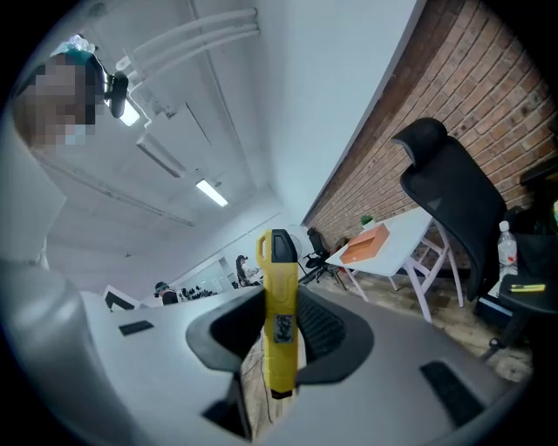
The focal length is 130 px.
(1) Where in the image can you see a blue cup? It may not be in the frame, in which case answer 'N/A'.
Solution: N/A
